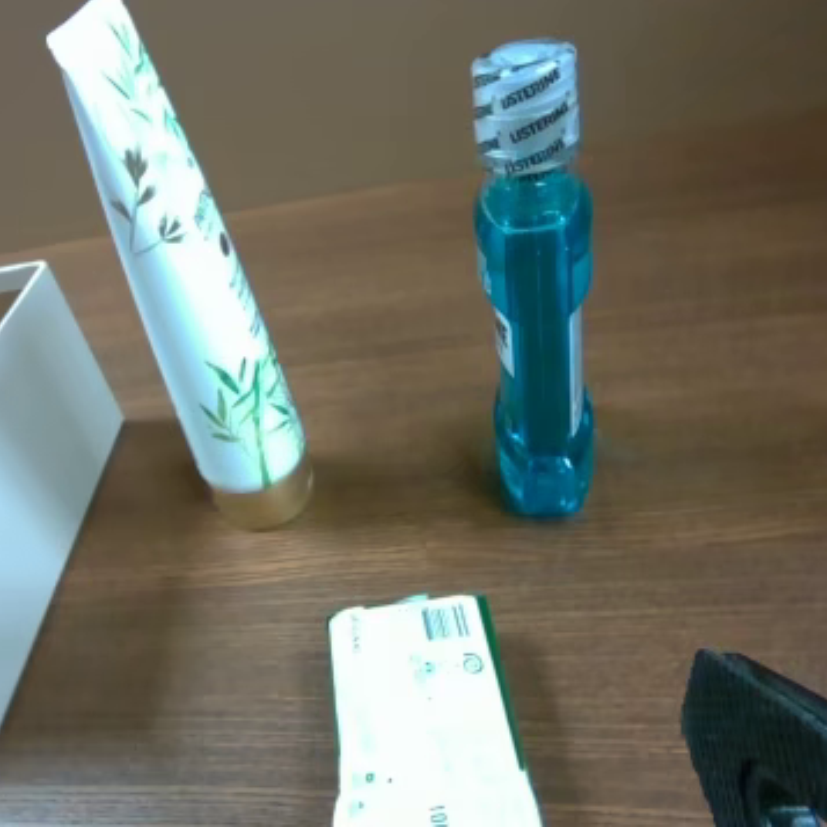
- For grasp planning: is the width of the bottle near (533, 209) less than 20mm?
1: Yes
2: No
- 2: No
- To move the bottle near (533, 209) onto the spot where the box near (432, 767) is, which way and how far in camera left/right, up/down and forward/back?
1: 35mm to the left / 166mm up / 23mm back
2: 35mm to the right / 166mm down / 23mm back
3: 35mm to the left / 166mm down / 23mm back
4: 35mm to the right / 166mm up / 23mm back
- 3: 35mm to the left / 166mm down / 23mm back
